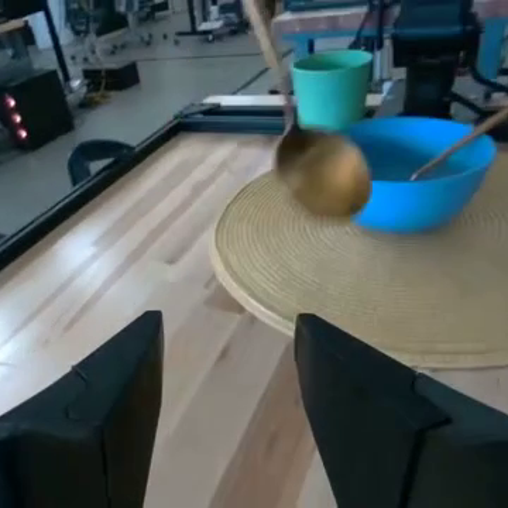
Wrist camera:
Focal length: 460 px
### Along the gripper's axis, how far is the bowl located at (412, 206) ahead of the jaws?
0.30 metres ahead.

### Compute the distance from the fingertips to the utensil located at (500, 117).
Around 0.44 metres, I'd say.

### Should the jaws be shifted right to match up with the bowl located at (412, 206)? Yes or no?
yes

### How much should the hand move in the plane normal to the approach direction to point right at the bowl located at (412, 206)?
Shift 0.18 metres right and 0.04 metres down.

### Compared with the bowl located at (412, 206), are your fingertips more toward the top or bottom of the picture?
The fingertips are nearer the bottom of the picture than the bowl located at (412, 206).

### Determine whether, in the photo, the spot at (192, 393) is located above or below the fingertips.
In the photo, the spot at (192, 393) is below the fingertips.

